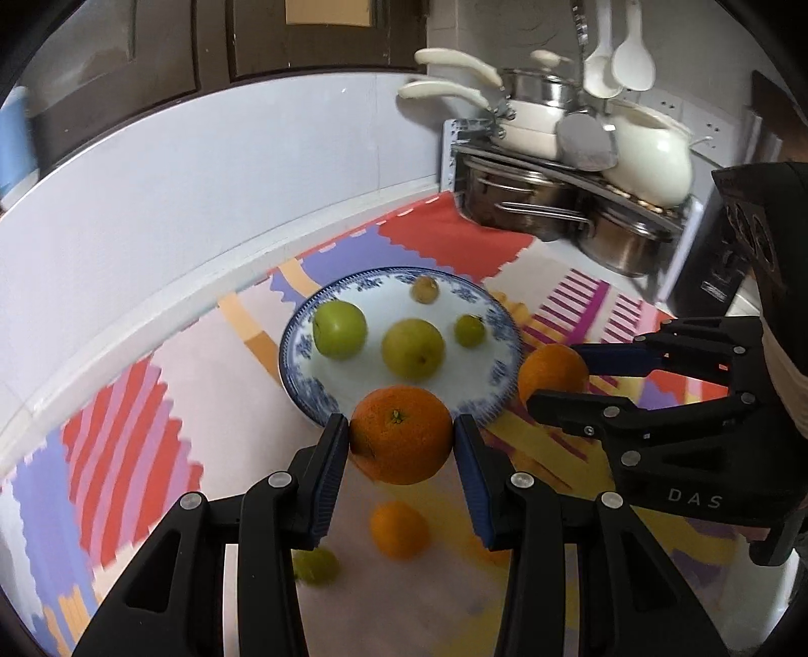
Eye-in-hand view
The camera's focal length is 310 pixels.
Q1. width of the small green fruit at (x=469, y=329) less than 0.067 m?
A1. Yes

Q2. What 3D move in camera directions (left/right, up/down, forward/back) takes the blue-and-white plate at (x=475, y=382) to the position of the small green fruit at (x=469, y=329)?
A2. Left by 0.000 m, then up by 0.044 m, then forward by 0.021 m

